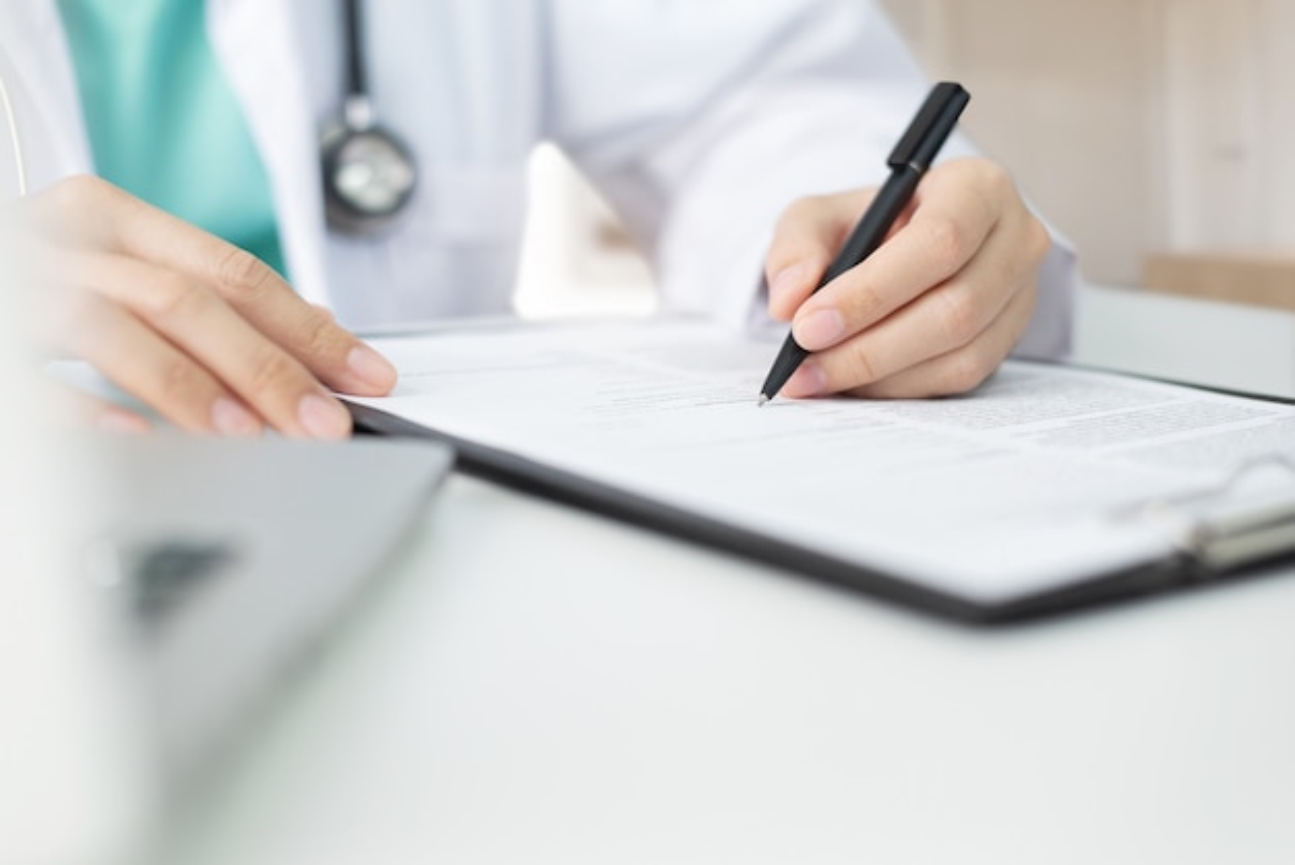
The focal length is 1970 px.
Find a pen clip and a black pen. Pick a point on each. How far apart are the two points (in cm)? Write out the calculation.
Pen clip: pixel (929, 127), depth: about 70.4 cm
Black pen: pixel (884, 205), depth: about 69.1 cm
Offset in the image plane: about 3.5 cm
Depth offset = 70.4 - 69.1 = 1.3 cm
Total distance = sqrt(offset in the image plane^2 + depth offset^2) = sqrt(3.5^2 + 1.3^2) = 3.7 cm
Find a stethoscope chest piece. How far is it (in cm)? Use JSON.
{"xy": [365, 174], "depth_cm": 95.4}
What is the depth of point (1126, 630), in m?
0.460
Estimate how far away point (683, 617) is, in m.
0.461
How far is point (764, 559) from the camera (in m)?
0.472
